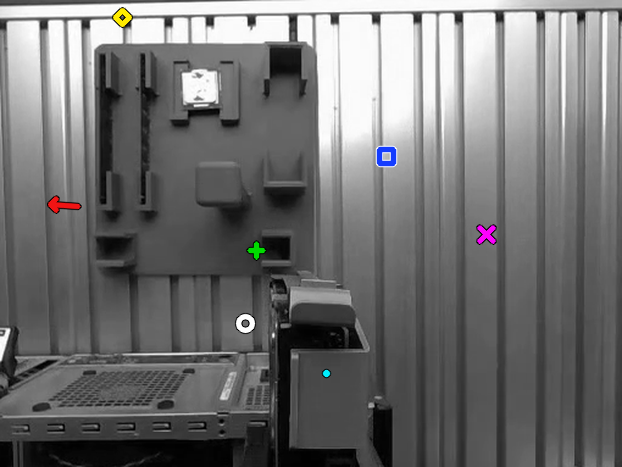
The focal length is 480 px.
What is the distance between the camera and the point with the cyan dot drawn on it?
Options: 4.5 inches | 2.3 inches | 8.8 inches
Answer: 4.5 inches
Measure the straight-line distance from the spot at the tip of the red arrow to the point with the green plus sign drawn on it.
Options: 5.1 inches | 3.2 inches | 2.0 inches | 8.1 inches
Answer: 8.1 inches
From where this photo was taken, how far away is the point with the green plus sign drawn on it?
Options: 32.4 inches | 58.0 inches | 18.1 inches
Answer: 18.1 inches
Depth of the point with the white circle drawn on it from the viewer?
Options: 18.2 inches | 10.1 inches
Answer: 18.2 inches
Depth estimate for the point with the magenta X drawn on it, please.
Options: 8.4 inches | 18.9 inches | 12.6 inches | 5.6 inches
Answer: 18.9 inches
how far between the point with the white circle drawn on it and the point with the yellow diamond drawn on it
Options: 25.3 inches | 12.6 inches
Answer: 12.6 inches
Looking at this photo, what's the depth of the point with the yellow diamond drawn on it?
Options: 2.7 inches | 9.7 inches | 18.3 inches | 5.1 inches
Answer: 18.3 inches
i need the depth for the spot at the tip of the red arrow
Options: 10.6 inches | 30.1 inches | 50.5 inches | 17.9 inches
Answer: 17.9 inches
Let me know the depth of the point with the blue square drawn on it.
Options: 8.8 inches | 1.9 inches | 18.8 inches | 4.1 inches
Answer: 18.8 inches
